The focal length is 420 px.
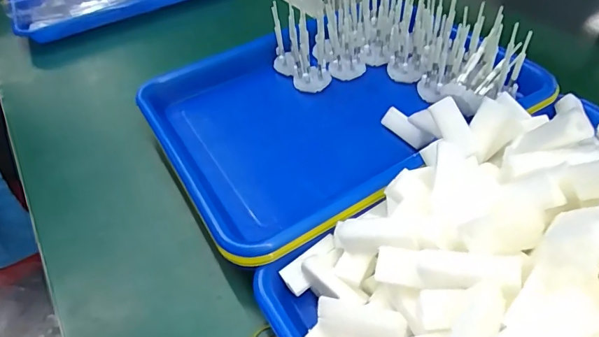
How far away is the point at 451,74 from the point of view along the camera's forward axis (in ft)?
1.299

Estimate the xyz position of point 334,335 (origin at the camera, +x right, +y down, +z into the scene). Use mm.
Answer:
(19, 90, 225)

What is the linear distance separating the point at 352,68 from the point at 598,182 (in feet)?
0.904

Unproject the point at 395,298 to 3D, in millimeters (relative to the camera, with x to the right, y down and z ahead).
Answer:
(52, 71, 226)

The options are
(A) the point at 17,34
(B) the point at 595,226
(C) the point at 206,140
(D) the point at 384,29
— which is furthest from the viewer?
(A) the point at 17,34

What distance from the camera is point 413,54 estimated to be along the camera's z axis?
0.420 m

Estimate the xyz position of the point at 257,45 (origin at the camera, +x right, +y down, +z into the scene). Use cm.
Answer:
(-4.7, -13.6, 45.9)

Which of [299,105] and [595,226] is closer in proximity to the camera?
[595,226]

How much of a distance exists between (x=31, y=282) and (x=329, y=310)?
1.138 meters

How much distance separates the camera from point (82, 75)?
550 millimetres

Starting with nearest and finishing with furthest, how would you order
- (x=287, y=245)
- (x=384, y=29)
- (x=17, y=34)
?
(x=287, y=245) < (x=384, y=29) < (x=17, y=34)

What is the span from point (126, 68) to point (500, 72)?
0.437 metres

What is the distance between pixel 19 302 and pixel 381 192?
3.390 feet

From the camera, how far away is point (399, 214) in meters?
0.245

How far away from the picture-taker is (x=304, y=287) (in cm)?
27.5

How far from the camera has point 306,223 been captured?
28.6cm

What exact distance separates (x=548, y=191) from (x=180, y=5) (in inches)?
23.67

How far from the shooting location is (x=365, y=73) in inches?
17.58

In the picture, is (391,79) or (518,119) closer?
(518,119)

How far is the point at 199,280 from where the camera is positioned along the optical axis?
12.32 inches

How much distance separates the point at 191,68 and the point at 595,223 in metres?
0.377

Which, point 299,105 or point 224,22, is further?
point 224,22

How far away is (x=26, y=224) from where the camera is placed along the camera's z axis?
919mm
